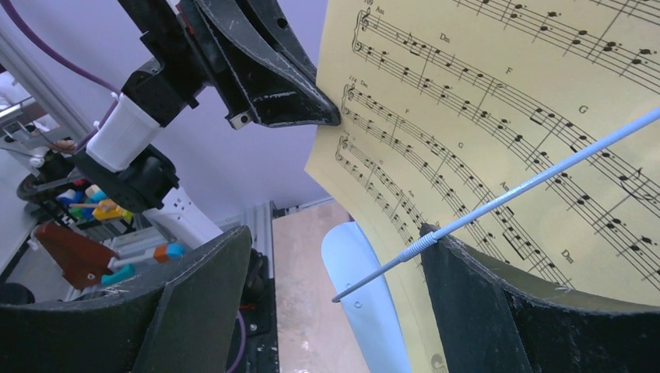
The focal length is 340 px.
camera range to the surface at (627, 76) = 4.1 in
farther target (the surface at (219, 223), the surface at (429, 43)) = the surface at (219, 223)
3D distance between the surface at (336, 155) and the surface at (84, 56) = 27.9 in
